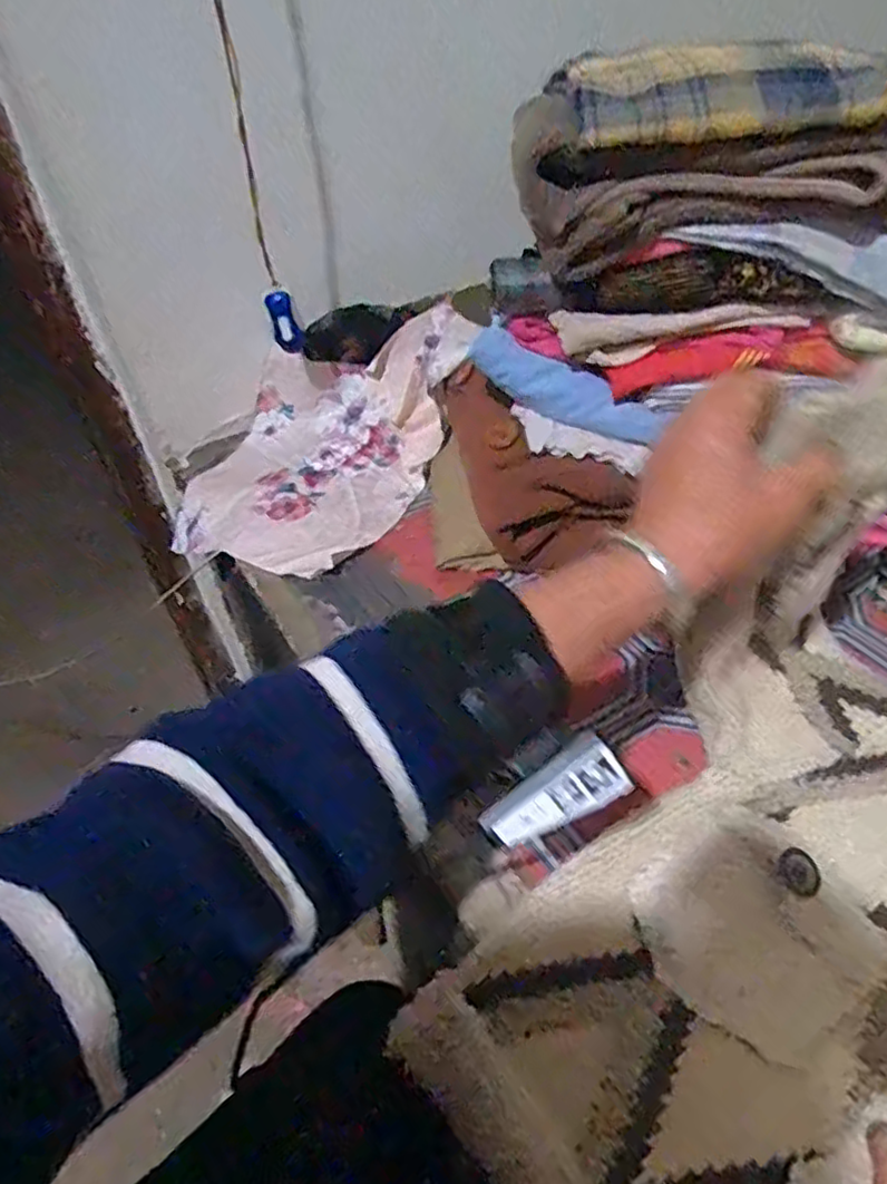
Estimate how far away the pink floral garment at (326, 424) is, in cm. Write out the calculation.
Edges: (448, 301), (277, 576)
Actual size ≈ 34.9 cm
Size in the image = √((448 - 277)² + (576 - 301)²) = 324 px
Focal length ≈ 720 px
Depth = focal length · actual size / size in the image = 720 · 34.9 / 324 = 77.6 cm
